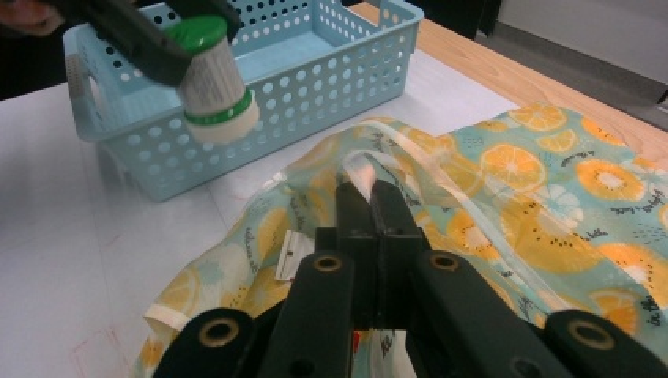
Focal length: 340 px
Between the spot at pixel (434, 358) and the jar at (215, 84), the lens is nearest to the spot at pixel (434, 358).
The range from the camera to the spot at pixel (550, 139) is 299 millimetres.
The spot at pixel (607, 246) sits 234 millimetres from the camera.
